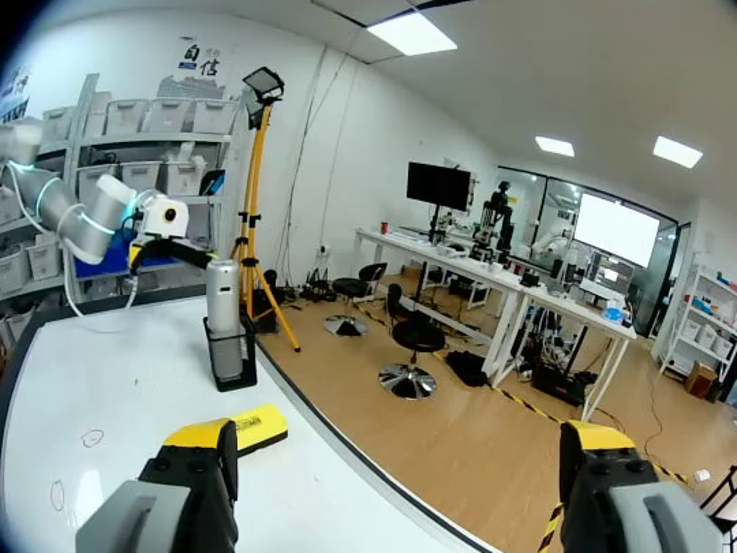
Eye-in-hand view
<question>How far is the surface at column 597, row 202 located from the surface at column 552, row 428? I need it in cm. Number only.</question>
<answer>153.9</answer>
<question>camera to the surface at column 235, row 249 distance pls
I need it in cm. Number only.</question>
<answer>209.6</answer>
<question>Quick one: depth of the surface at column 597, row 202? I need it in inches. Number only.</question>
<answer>57.0</answer>
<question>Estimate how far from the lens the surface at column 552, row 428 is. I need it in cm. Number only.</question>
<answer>135.3</answer>
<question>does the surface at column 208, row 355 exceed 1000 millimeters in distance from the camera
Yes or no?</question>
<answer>no</answer>
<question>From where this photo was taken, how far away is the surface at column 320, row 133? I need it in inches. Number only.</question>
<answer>104.4</answer>
